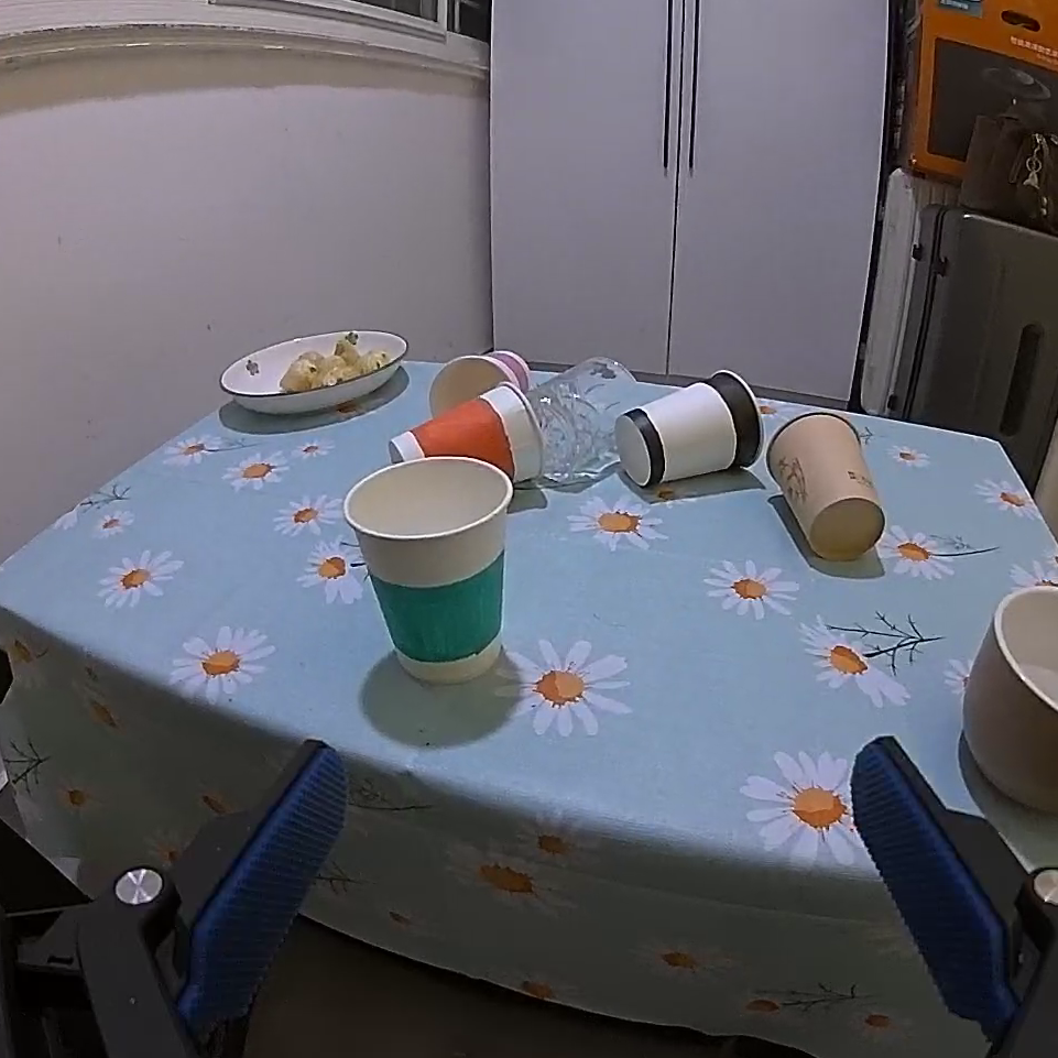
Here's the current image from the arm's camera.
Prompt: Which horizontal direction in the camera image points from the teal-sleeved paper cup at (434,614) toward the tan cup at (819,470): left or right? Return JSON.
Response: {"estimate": "right"}

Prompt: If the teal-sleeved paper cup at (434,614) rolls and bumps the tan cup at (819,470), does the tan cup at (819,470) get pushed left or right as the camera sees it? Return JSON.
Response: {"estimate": "right"}

